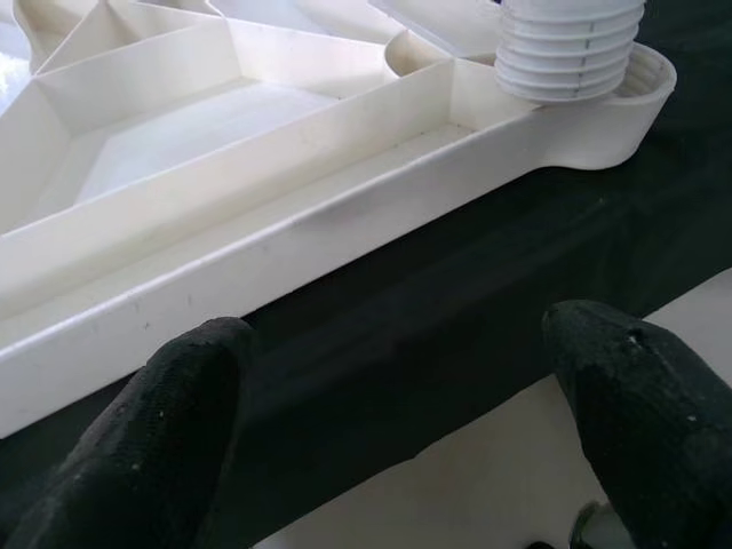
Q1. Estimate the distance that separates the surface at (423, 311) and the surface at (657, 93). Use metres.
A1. 0.137 m

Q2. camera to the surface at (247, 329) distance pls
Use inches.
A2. 3.8 in

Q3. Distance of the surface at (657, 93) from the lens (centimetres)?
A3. 19.8 cm

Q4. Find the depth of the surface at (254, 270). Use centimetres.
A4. 16.6 cm

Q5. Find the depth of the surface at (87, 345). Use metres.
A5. 0.149 m

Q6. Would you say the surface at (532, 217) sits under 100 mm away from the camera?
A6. no

